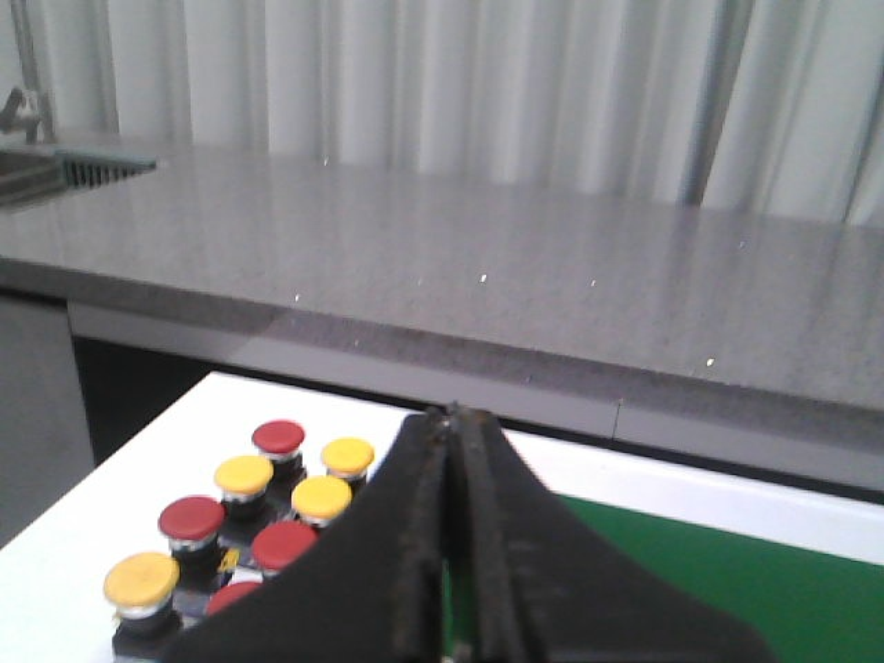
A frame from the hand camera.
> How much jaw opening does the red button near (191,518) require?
For the red button near (191,518), the width is 3.7 centimetres.
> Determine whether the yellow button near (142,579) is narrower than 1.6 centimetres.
no
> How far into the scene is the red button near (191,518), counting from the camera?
From where the picture was taken, the red button near (191,518) is about 41.4 centimetres away.
